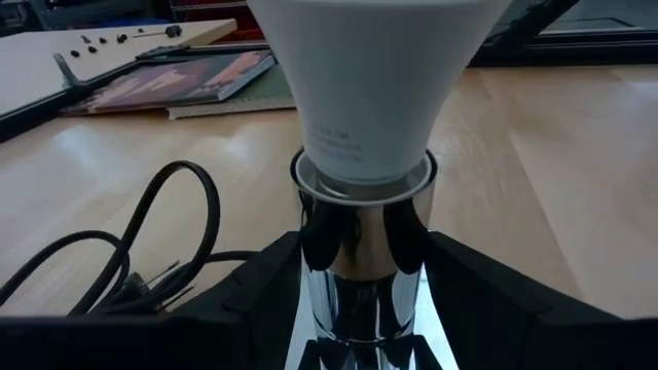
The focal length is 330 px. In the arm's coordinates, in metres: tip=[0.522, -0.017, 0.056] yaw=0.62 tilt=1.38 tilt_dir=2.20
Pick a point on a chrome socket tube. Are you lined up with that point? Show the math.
Chrome socket tube: pixel (319, 267)
Spot straight below the gripper: (362, 338)
Error right in the image ≈ -0.013 m
Error up in the image ≈ -0.012 m (as if seen from straight overhead; perspective puts the point's pixel above the landing spot)
Image right, in the arm's axes = (cos(yaw), sin(yaw)) = (cos(0.62), sin(0.62)) = (0.814, 0.581)
Image up, in the arm's axes = (-sin(yaw), cos(yaw)) = (-0.581, 0.814)
Move = error right × image right + error up × image up = -0.013 × (0.814, 0.581) + (-0.012) × (-0.581, 0.814) = (-0.004, -0.017) m
Target = tip + move = (0.522, -0.017) + (-0.004, -0.017) = (0.518, -0.034) m
Distance to move = √((-0.004)² + (-0.017)²) = 0.017 m
Lined up (within 0.02 m)? 0.017 < 0.02, so yes
